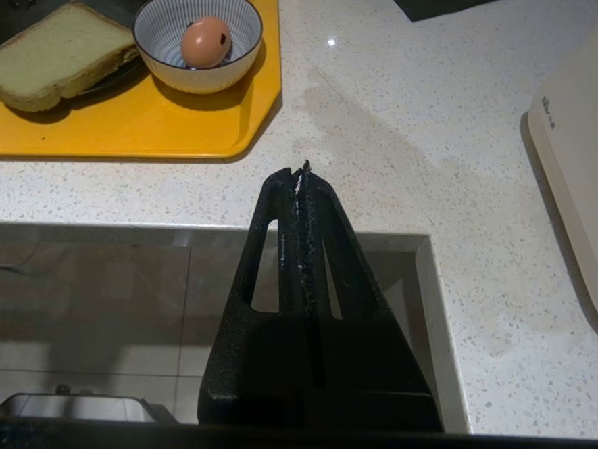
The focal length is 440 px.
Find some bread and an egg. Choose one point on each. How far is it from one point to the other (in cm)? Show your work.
Bread: pixel (72, 49), depth ≈ 41.2 cm
Egg: pixel (205, 45), depth ≈ 39.8 cm
Difference across the image ≈ 12.7 cm
Depth difference = 41.2 − 39.8 = 1.4 cm
Total distance = √(difference across the image² + depth difference²) = √(12.7² + 1.4²) = 12.8 cm
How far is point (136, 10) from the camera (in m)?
0.467
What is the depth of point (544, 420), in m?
0.278
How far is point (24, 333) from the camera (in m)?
1.151
